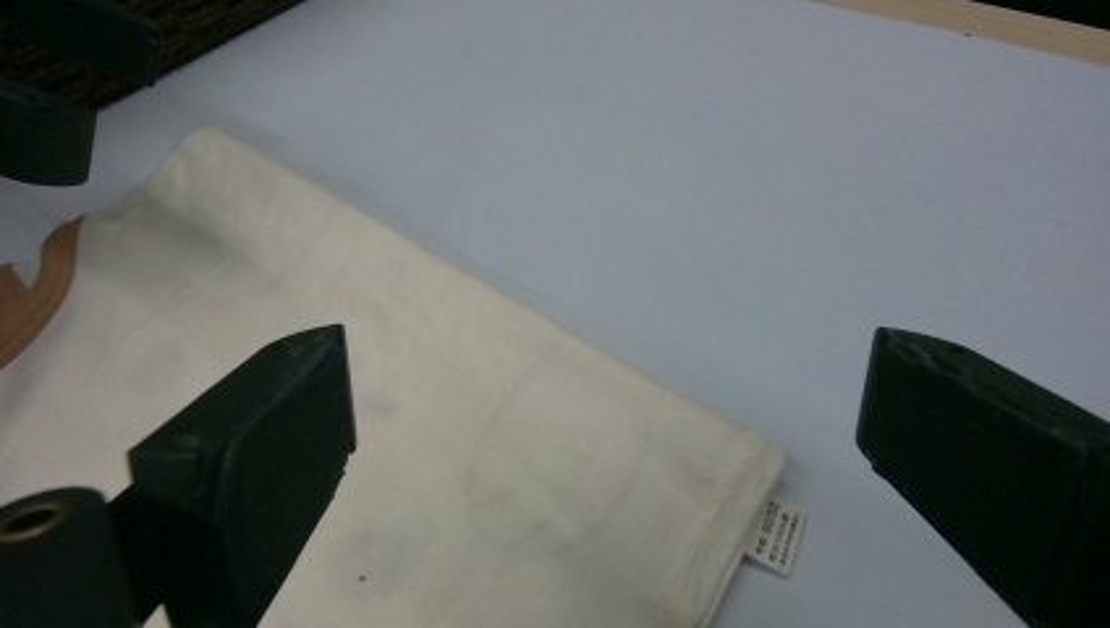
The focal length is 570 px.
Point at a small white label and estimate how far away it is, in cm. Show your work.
Pixel: (776, 537)
Edges: (765, 566), (791, 506)
Size in pixels = sqrt((791 - 765)^2 + (566 - 506)^2) = 65 px
Actual size: about 1.9 cm
Distance = focal length * actual size / size in pixels = 570 * 1.9 / 65 = 16.7 cm
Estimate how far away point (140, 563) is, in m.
0.059
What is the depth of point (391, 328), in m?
0.209
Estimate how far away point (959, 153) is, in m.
0.249
